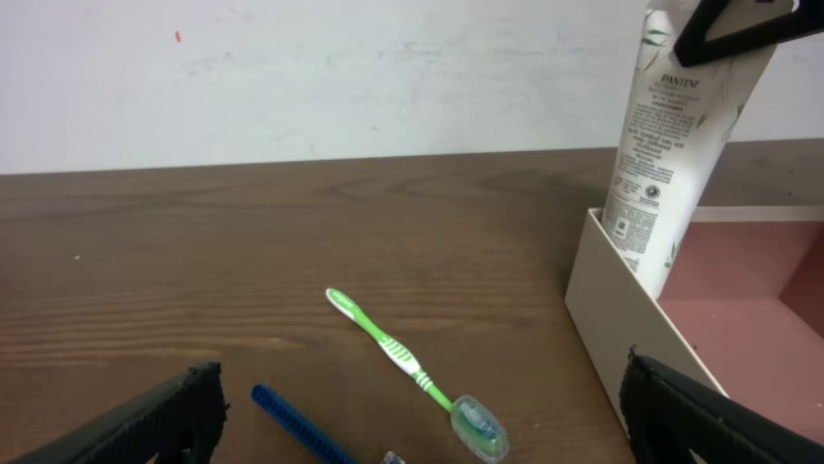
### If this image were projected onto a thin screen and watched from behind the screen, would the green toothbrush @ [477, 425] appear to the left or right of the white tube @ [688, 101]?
right

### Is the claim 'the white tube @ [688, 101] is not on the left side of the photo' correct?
yes

